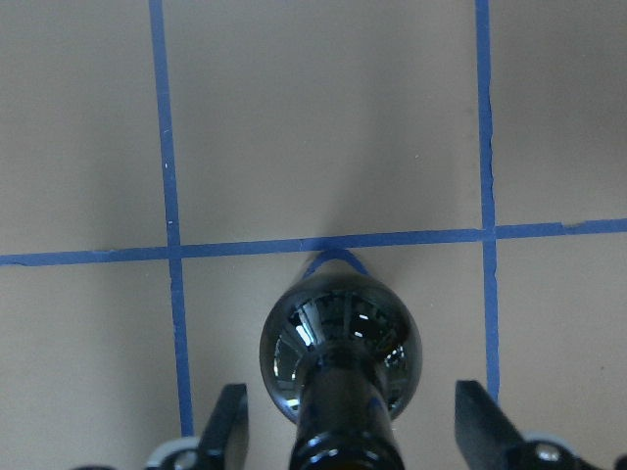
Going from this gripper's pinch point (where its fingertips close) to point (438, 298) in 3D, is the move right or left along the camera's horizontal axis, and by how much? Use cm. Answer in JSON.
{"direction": "right", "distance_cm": 8.0}

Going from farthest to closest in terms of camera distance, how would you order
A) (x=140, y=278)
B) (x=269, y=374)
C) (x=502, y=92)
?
(x=140, y=278) → (x=502, y=92) → (x=269, y=374)

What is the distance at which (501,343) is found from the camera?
1.139 feet

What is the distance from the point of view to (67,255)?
1.174ft

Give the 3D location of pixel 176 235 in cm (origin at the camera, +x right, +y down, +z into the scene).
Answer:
(-11.1, 0.3, 35.3)

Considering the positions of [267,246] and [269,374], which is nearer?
[269,374]

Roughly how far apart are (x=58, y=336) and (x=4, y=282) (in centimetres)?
6.1

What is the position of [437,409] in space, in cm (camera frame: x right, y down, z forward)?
(9.2, 13.9, 35.3)

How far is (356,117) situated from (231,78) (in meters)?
0.10

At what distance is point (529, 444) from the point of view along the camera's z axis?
0.11 meters

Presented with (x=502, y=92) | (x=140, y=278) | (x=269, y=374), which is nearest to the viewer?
(x=269, y=374)

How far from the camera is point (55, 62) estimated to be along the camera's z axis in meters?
0.35

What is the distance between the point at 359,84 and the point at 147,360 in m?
0.27

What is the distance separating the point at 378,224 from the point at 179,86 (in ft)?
0.61

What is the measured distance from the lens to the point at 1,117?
0.35 meters

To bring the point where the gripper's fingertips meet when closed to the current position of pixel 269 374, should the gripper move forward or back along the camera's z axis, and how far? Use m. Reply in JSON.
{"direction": "forward", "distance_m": 0.034}

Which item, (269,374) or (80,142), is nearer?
(269,374)

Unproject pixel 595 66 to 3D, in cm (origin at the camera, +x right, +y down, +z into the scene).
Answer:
(20.3, -12.2, 33.1)

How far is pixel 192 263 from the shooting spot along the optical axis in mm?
354

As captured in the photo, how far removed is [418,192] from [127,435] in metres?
0.30

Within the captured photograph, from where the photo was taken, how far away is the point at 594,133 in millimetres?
334

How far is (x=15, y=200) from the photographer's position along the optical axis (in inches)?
14.05

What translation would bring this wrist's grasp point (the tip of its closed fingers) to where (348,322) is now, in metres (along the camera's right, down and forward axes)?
(0.001, -0.023, 0.023)

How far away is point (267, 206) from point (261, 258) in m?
0.04

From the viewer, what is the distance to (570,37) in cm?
33.0

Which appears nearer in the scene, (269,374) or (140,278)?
(269,374)

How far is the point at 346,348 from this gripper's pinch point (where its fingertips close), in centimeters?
2.2
